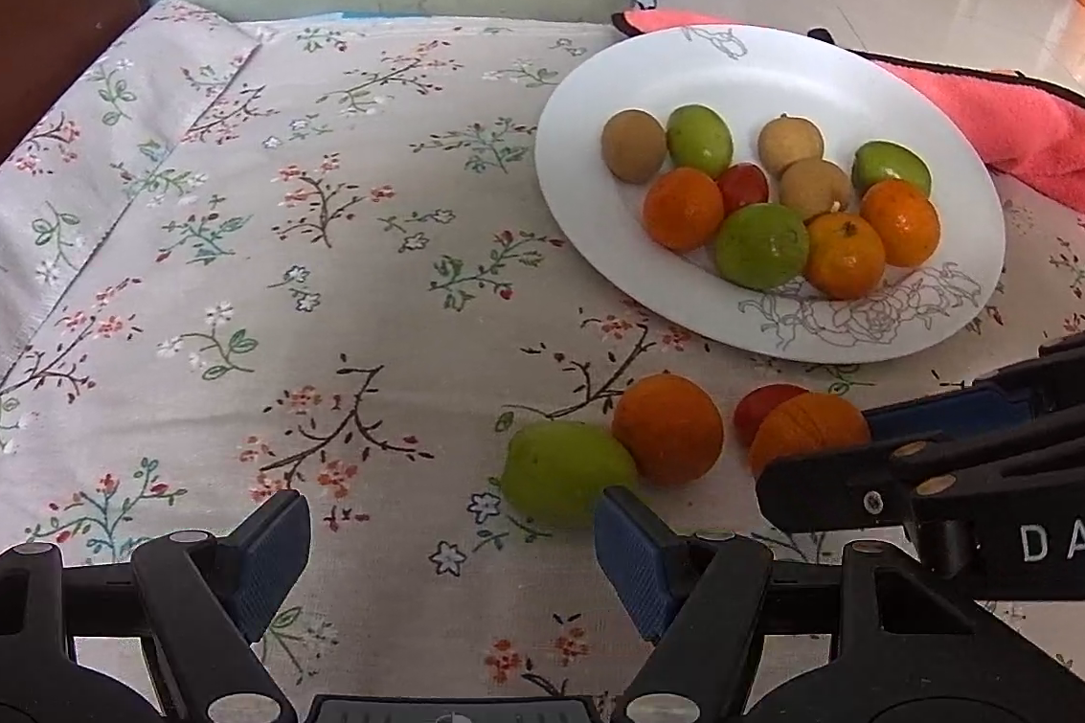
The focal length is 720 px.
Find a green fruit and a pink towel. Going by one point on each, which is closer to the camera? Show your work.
Green fruit: at (558, 471), depth ≈ 18.1 cm
Pink towel: at (1037, 134), depth ≈ 26.8 cm
Comparison: 18.1 < 26.8
Closer to the camera: green fruit
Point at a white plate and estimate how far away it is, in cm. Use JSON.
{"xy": [744, 74], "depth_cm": 31.9}
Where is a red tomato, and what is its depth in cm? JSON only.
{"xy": [744, 186], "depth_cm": 25.3}
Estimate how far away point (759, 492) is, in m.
0.166
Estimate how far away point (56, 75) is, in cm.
32.1
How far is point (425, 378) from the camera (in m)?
0.228
